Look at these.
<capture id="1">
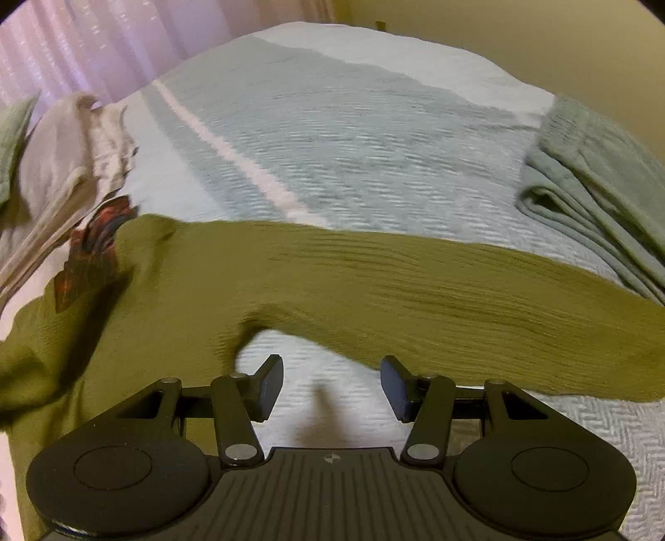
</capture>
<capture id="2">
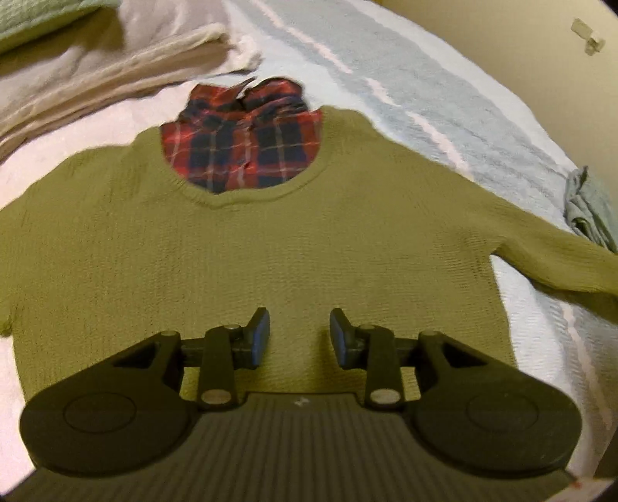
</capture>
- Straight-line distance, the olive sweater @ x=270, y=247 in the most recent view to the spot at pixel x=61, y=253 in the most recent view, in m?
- Around 0.194 metres, point to point.
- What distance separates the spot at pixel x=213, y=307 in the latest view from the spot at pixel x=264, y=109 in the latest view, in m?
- My estimate is 0.231 metres.
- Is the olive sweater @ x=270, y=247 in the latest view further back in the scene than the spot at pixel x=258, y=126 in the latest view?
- no
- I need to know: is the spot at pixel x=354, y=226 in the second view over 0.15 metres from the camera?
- yes
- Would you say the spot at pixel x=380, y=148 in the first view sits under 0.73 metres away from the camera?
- yes
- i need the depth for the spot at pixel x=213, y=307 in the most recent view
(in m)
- I'd estimate 0.192 metres.
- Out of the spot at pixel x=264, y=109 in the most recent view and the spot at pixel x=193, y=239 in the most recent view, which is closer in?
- That would be the spot at pixel x=193, y=239 in the most recent view.
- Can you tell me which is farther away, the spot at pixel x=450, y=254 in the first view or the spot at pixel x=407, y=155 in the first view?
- The spot at pixel x=407, y=155 in the first view lies farther out.
